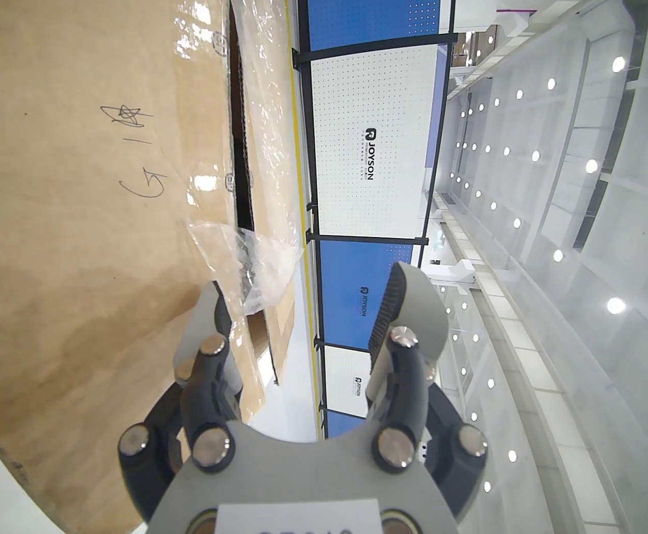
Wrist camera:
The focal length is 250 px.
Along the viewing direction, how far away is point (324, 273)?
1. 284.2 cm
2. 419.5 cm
1. 284.2 cm
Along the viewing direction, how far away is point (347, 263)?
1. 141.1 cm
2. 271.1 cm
2. 271.1 cm
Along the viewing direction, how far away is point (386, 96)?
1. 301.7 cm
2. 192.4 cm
2. 192.4 cm
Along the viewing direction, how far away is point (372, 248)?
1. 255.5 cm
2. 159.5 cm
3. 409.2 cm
1. 255.5 cm
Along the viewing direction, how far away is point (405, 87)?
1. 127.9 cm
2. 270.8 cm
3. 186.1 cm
3. 186.1 cm
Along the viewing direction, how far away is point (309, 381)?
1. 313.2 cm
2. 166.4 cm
1. 313.2 cm
